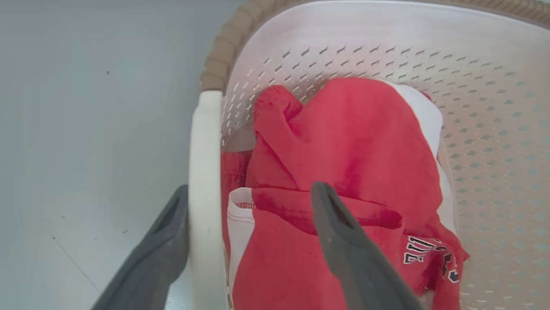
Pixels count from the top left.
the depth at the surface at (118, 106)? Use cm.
19.6 centimeters
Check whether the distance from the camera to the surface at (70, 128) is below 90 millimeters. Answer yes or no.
no
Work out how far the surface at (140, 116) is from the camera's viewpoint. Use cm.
19.5 centimeters
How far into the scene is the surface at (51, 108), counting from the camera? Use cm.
18.9 centimeters
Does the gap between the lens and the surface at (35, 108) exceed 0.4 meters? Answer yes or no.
no
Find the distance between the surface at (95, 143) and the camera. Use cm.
19.3 centimeters
